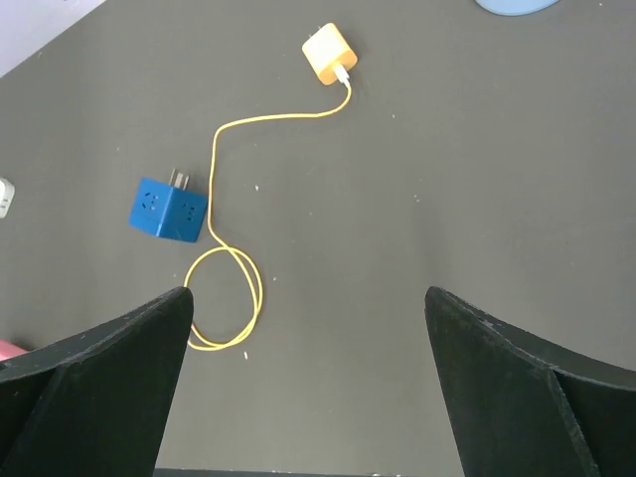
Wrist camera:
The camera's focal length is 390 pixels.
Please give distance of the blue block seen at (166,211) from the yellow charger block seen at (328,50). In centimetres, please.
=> roughly 24.0 cm
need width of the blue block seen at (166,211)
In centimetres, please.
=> roughly 7.8 cm
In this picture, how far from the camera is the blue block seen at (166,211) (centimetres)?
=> roughly 42.4 cm
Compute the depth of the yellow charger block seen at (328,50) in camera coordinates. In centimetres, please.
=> roughly 39.1 cm
